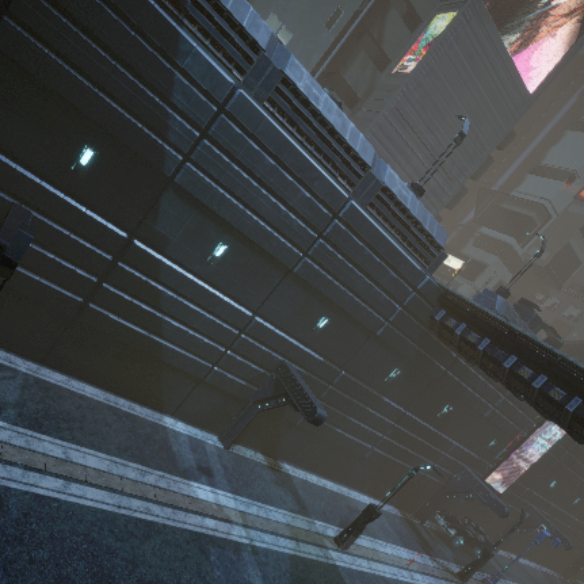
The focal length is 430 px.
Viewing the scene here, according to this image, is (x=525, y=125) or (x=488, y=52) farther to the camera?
(x=525, y=125)

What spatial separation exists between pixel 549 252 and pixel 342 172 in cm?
4262

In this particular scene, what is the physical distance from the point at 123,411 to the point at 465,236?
49840mm

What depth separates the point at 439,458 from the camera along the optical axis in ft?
92.9

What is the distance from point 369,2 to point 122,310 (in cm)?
2535

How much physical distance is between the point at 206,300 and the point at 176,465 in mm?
6425

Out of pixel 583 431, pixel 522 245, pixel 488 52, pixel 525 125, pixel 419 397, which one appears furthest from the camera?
pixel 525 125

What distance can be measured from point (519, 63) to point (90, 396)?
72.0m

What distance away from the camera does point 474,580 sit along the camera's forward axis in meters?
27.9

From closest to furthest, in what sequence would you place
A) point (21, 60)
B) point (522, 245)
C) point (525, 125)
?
point (21, 60), point (522, 245), point (525, 125)

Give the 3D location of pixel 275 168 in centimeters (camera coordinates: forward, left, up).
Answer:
(1561, 66, 431)

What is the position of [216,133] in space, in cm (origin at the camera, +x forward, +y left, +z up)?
(1424, 254, 513)

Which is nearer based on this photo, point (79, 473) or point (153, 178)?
point (79, 473)

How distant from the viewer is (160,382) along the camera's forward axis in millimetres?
17563

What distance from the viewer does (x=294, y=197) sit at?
16373 millimetres

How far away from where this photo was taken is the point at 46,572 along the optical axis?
8953 mm

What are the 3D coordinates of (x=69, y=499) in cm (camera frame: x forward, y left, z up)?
(1104, 613, -572)

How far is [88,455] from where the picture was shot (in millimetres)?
12915

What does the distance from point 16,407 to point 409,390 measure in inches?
757

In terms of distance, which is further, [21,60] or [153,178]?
[153,178]

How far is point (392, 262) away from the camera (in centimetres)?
1967

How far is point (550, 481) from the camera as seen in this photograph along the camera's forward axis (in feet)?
121

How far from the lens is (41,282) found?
13.7 metres
